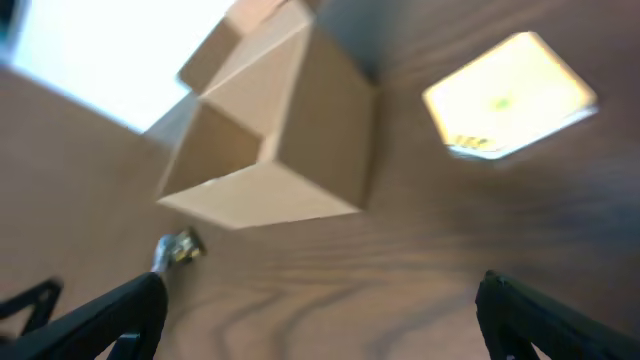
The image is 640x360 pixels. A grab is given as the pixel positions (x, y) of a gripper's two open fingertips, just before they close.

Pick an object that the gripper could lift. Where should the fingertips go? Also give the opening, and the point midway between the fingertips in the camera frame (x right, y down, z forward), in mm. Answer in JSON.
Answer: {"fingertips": [[438, 138], [568, 60]], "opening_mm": 90, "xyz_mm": [124, -52, 223]}

